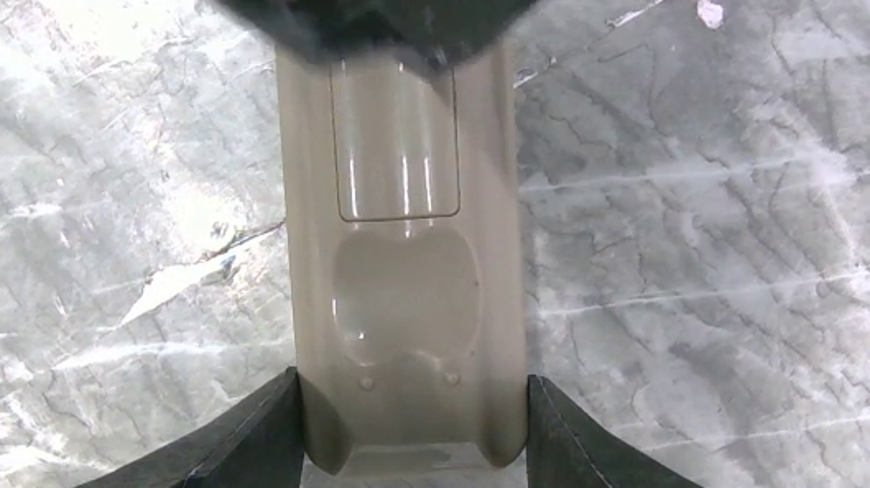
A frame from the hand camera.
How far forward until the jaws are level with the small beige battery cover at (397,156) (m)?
0.023m

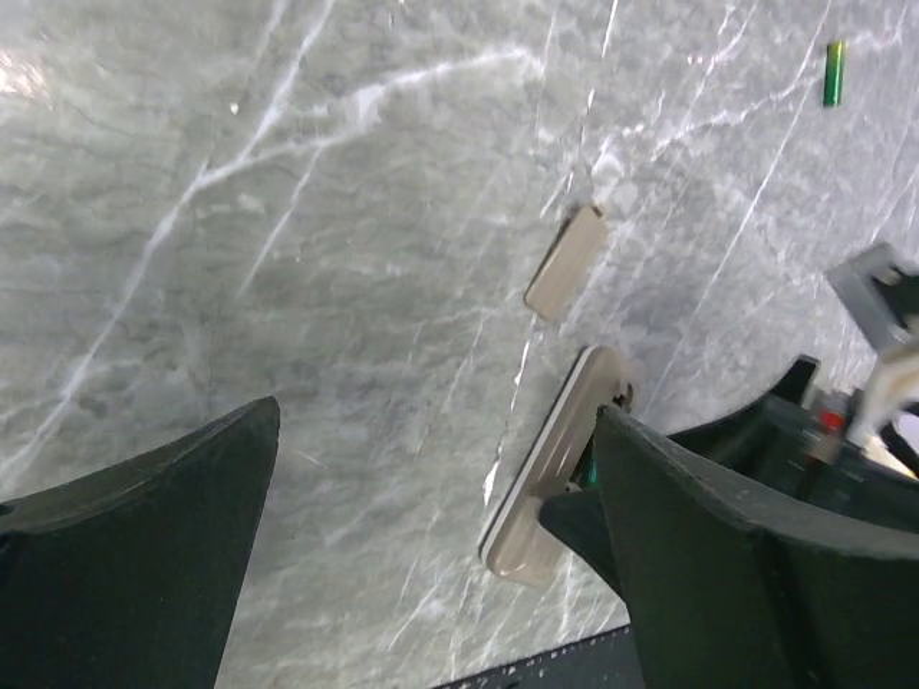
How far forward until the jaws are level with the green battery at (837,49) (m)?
0.346m

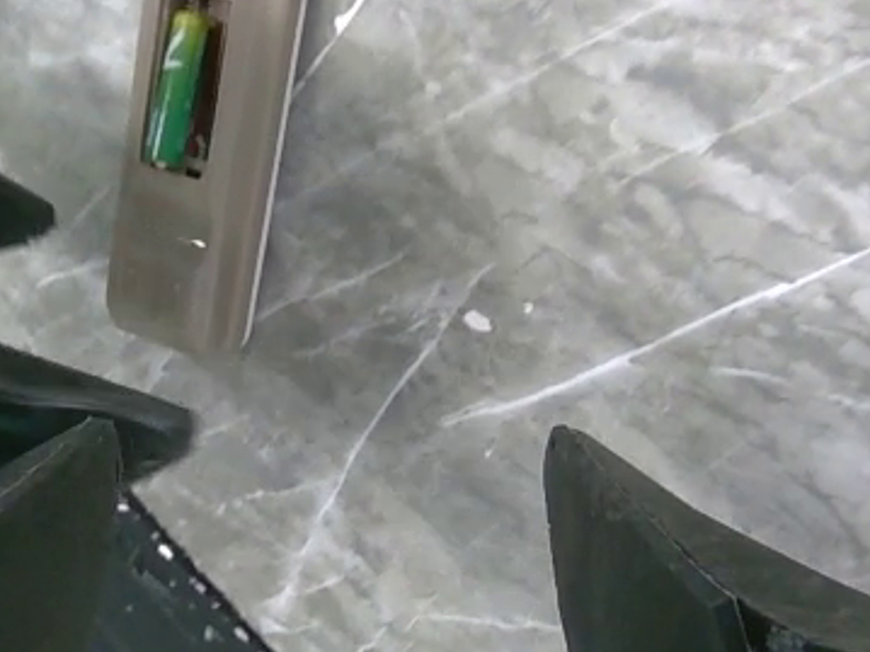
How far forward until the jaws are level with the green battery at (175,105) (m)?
0.140m

